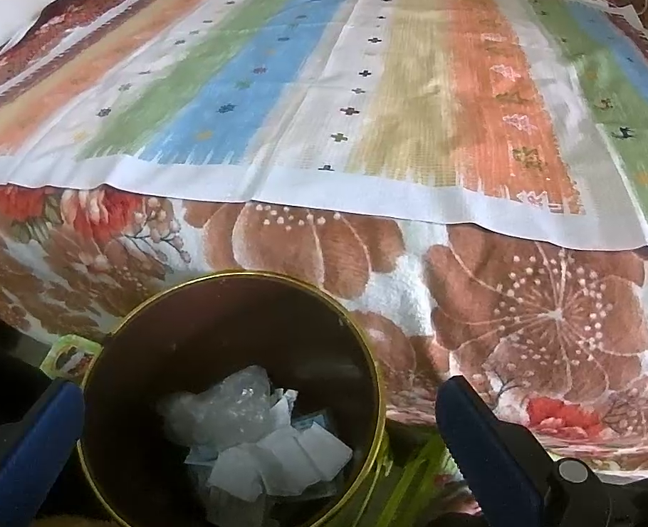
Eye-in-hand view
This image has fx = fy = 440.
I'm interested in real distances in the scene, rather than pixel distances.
the spot at pixel (479,59) / the spot at pixel (334,241) distance: 397 mm.
the spot at pixel (479,59) z distance from camera: 546 mm.
the spot at pixel (28,169) z distance from camera: 438 mm.
straight-line distance the spot at pixel (482,226) to the spot at pixel (28,169): 502 mm.
the spot at pixel (482,226) vs the spot at pixel (248,142) farther: The spot at pixel (248,142).
measured depth of the spot at pixel (306,442): 431 mm.
d(the spot at pixel (248,142), the spot at pixel (306,442)): 312 mm.
